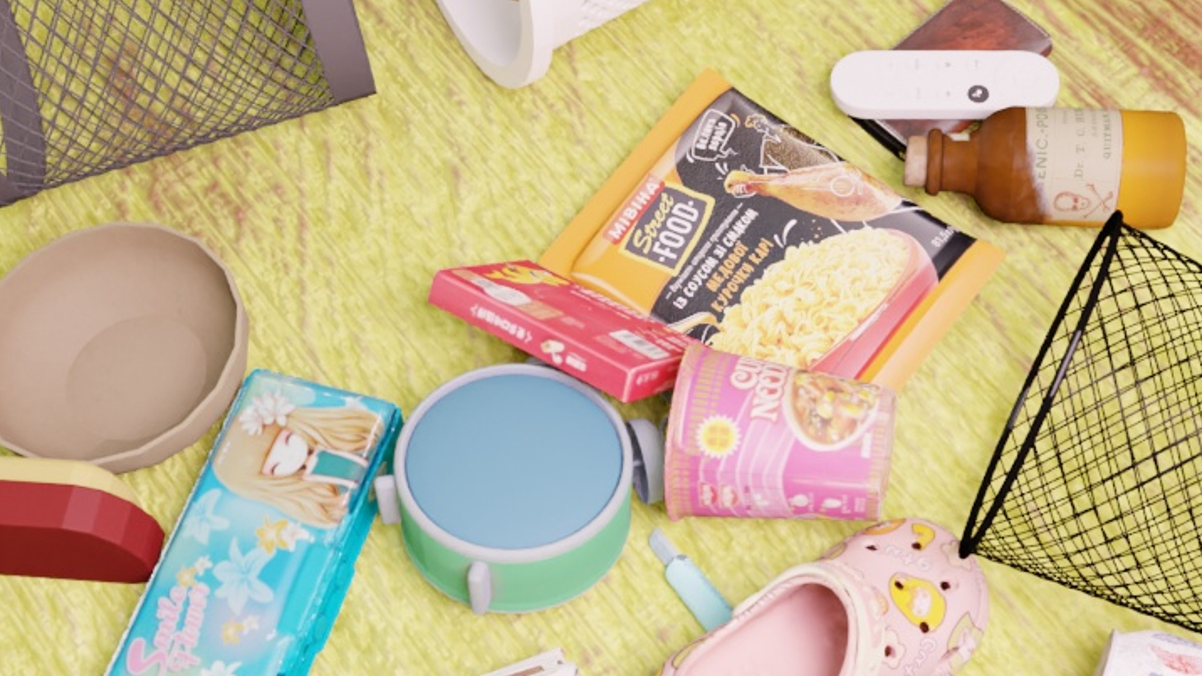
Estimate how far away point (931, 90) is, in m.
0.918
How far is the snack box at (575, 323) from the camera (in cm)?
84.0
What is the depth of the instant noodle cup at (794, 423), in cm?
80.0
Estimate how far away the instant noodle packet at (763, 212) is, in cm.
88.6
